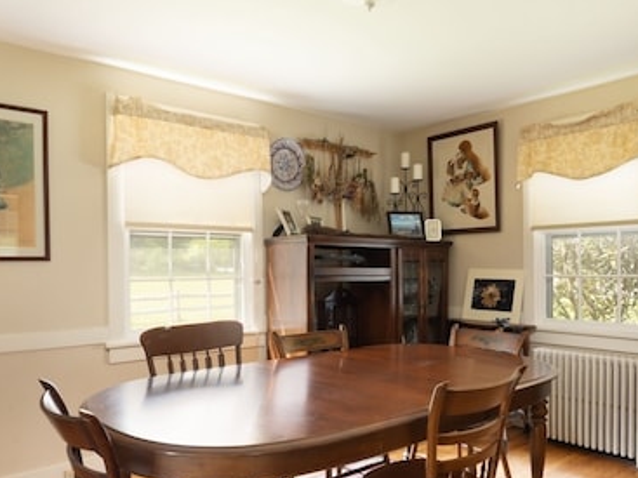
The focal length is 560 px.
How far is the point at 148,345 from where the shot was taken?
246cm

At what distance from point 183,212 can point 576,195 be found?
102 inches

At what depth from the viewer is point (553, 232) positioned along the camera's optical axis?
3869mm

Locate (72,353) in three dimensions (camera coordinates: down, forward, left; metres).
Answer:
(0.65, 3.19, 1.37)

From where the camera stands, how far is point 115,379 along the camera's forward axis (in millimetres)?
3317

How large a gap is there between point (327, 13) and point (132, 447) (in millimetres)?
2116

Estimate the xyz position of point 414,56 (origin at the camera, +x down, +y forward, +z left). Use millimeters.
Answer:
(-1032, 3255, -552)

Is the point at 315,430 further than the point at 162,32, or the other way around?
the point at 162,32

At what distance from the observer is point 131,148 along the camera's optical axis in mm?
3396

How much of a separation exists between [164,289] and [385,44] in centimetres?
196

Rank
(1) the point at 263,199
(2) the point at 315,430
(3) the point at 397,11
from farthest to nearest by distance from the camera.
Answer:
(1) the point at 263,199, (3) the point at 397,11, (2) the point at 315,430

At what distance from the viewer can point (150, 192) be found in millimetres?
3538

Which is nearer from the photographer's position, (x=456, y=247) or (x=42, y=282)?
(x=42, y=282)

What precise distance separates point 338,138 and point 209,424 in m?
3.23

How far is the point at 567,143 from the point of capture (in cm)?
366

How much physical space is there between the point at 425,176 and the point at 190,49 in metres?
2.24

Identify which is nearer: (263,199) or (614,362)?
(614,362)

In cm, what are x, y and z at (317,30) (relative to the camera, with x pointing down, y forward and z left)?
(-104, 293, 0)

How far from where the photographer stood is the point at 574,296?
375 centimetres

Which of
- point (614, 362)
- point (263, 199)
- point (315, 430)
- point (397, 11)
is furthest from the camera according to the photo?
point (263, 199)

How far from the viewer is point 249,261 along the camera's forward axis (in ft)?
12.8

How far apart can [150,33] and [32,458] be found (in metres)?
2.33

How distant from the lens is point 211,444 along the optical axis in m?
1.41
